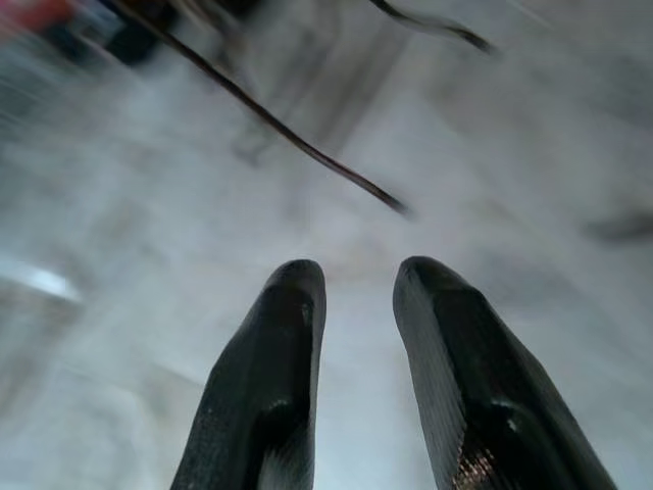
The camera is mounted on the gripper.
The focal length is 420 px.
Q1. Tell me the distance from the viewpoint to pixel <598, 71>. Tell me briefly.
A1. Close to 861 mm.

Q2. Quick one: depth of pixel <567, 50>? Answer in a sentence.
A2. That's 911 mm.

Q3. distance from camera to pixel <575, 92>? Tell me briefly.
A3. Roughly 867 mm.

Q4. How much distance separates the camera from pixel <534, 93>? Tell me briefly.
A4. Roughly 909 mm.

Q5. Estimate how far from the lens pixel <568, 62> is. Answer in a sentence.
A5. I'd say 898 mm.

Q6. Tell me how far into the scene pixel <386, 186> sits, measured from the camera. Tell me briefly.
A6. About 1014 mm from the camera.

Q7. What depth does the camera see pixel <493, 42> at? Answer in a sentence.
A7. That's 1033 mm.

Q8. How much distance lies between pixel <534, 93> and pixel <575, 92>, point to point? Answer in a sentence.
A8. They're about 81 mm apart.

